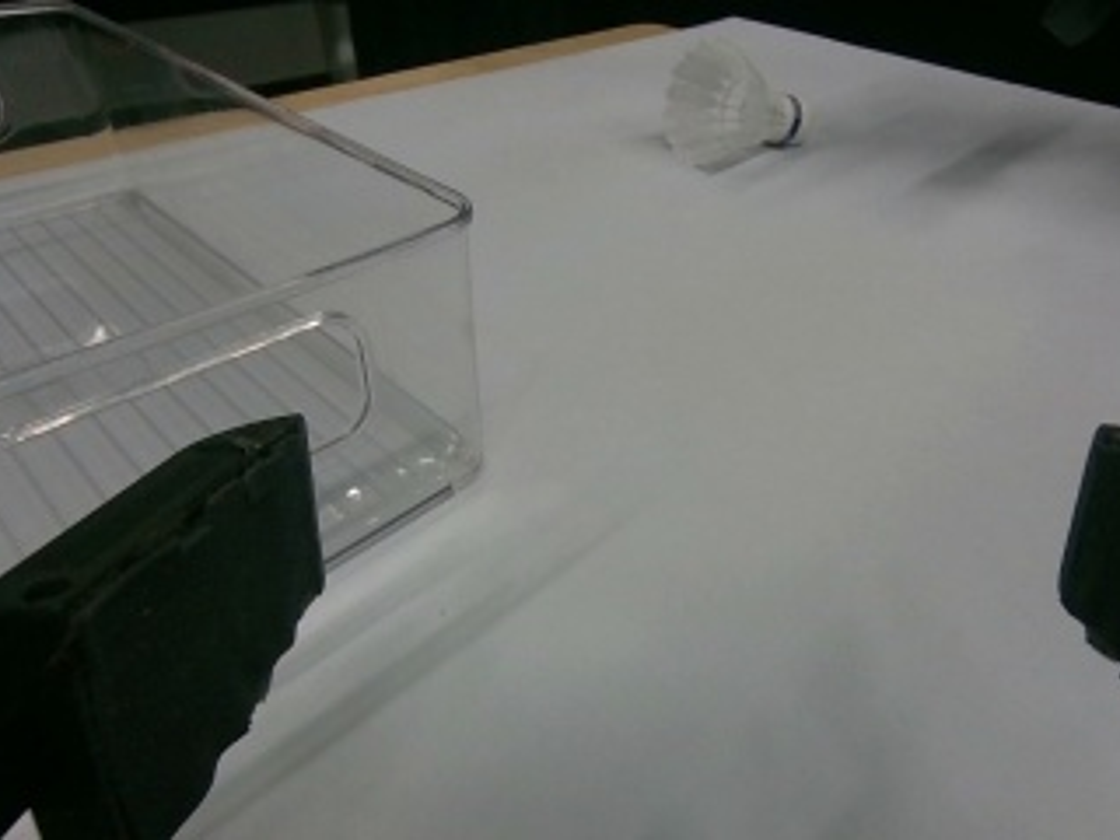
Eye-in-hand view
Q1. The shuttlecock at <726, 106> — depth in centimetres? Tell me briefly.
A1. The depth is 39.6 centimetres.

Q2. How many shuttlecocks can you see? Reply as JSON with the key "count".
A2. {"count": 1}

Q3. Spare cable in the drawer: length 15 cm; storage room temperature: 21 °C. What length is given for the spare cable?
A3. The spare cable's length is given as 15 cm.

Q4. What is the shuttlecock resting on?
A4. The shuttlecock is resting on the white surface of the table.

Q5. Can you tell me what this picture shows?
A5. A clear plastic bin and a white shuttlecock sit on a white-covered table, with dark gripper fingers at the edges of the view.

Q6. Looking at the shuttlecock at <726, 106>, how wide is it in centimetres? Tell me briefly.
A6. 6.4 centimetres

